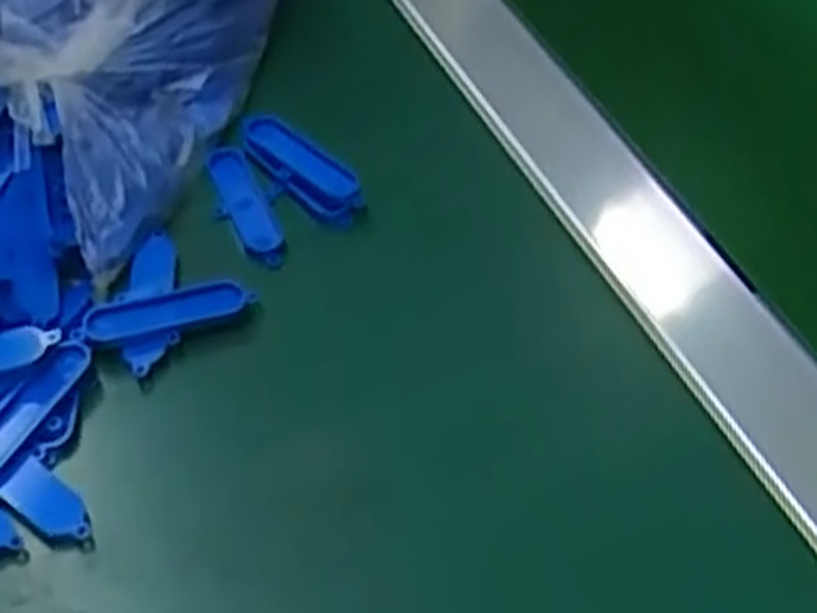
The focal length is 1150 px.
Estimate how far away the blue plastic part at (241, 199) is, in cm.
41.3
